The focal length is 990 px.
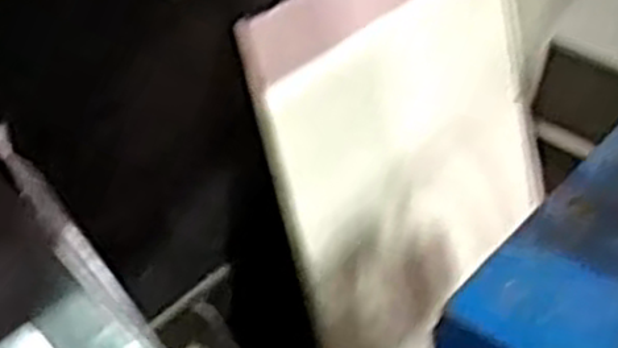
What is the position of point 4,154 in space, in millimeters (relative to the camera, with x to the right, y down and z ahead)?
(-270, -17, 877)

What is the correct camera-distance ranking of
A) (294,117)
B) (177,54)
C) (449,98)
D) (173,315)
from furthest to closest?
(449,98) > (173,315) > (294,117) > (177,54)

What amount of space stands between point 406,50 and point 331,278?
0.32 metres

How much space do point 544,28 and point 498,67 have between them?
0.09 m

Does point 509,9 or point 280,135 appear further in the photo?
point 509,9

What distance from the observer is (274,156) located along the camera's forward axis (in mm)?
1097

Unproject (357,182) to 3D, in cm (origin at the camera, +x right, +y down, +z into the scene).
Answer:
(6.0, 1.1, 122.6)

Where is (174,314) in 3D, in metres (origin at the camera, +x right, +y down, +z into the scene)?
(-0.168, 0.175, 1.240)

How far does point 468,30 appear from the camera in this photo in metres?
1.39

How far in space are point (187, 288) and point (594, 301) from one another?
0.72 metres

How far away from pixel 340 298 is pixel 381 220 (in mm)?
118

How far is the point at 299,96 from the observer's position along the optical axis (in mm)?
1125

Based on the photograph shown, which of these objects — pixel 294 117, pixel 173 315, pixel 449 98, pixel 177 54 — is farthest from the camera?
pixel 449 98

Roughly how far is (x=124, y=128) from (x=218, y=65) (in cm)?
13.0

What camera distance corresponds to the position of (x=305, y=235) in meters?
1.14

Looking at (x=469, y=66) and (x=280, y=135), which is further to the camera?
(x=469, y=66)

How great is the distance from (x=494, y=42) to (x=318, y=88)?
39.2 cm

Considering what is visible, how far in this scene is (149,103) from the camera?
1.02 metres

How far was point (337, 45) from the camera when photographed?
1.18 meters

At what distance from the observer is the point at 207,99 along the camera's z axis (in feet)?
3.57

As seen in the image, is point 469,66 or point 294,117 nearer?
point 294,117

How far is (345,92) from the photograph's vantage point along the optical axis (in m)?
1.19

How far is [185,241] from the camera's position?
3.934 feet
